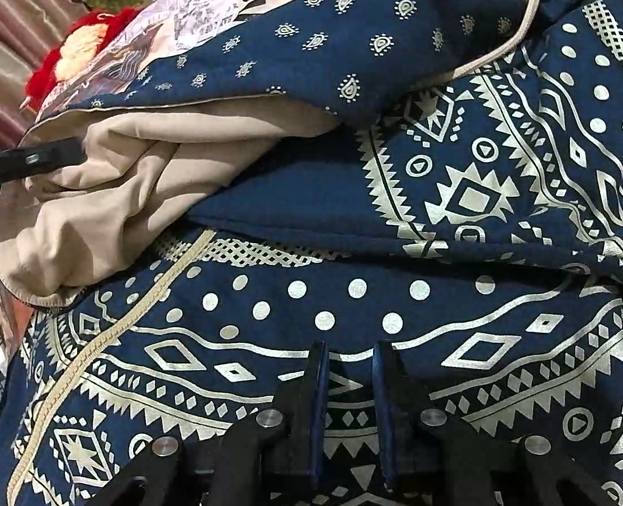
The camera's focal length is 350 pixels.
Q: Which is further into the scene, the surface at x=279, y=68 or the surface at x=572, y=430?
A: the surface at x=279, y=68
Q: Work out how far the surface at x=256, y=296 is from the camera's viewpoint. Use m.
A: 0.140 m
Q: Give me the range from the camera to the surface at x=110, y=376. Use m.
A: 0.123 m
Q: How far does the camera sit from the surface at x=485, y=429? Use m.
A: 0.085 m
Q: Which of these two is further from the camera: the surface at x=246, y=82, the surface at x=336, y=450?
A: the surface at x=246, y=82
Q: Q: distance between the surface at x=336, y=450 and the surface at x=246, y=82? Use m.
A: 0.144 m
